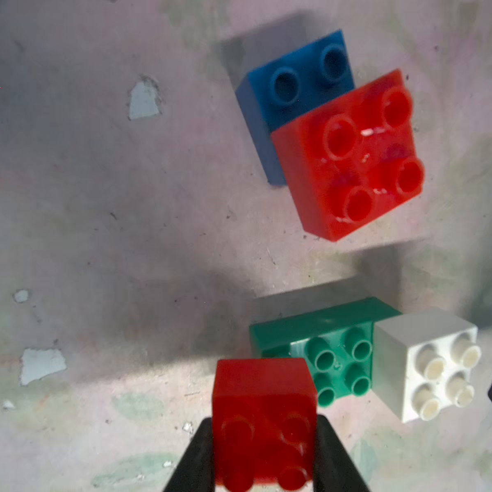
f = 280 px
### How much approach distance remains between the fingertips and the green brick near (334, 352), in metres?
0.020 metres.

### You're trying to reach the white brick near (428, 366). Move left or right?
Right.

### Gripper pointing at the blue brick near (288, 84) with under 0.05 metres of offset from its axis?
No.

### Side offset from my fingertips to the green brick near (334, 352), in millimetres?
Right: 28 millimetres.

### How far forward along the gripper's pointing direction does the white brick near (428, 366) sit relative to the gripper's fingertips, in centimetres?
0.6 centimetres.

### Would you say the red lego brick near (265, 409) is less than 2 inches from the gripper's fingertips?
Yes.

